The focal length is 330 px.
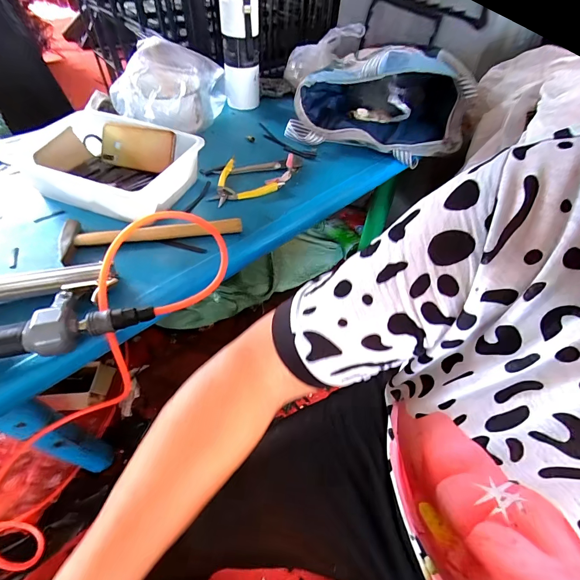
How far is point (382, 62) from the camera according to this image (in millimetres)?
596

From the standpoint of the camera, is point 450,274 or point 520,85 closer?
point 450,274

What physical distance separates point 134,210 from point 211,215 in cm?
12.6

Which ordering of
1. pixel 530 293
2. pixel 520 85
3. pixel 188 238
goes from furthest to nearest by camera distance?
pixel 520 85
pixel 188 238
pixel 530 293

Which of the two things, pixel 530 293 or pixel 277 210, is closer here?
pixel 530 293

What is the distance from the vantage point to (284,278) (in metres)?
1.11

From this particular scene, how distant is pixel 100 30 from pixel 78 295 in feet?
7.44

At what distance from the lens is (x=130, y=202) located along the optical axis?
21.07 inches

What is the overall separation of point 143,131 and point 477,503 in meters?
0.74

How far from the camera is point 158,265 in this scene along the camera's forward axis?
50.6 cm

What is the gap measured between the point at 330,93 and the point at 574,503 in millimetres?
824

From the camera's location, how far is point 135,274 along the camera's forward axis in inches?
19.33

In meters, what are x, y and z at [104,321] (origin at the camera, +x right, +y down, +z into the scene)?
(-0.218, 0.037, 0.391)

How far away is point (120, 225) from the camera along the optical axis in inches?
22.60

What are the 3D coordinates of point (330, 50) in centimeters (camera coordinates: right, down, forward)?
(11.0, -64.7, 90.1)

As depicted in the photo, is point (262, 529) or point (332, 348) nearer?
point (332, 348)

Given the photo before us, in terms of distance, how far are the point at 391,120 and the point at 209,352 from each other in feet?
2.54

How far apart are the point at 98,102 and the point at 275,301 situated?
28.25 inches

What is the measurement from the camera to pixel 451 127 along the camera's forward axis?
68.2 cm

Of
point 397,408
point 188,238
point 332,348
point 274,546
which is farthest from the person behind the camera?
point 188,238

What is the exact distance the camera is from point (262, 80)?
1016 mm

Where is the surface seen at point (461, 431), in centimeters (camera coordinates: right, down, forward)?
(12.0, 9.9, 23.3)

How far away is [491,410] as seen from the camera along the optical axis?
0.703 feet
